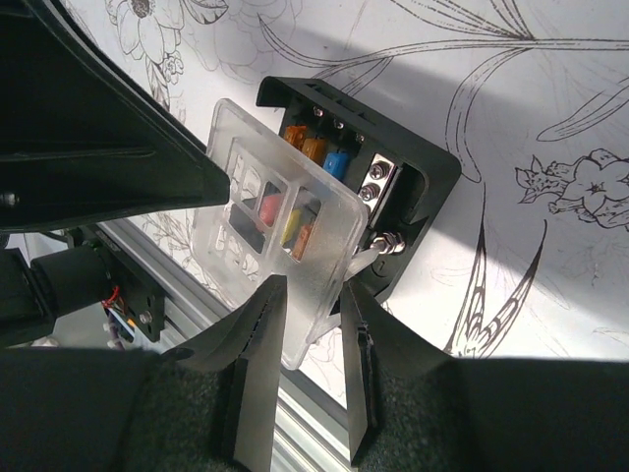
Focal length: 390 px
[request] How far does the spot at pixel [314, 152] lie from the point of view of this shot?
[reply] 162mm
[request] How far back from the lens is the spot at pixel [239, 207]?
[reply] 161mm
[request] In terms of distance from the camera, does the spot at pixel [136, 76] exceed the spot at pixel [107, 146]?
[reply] yes
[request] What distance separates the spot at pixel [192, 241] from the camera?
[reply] 188mm
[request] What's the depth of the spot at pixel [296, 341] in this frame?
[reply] 156mm
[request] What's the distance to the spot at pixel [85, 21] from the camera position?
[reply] 318mm
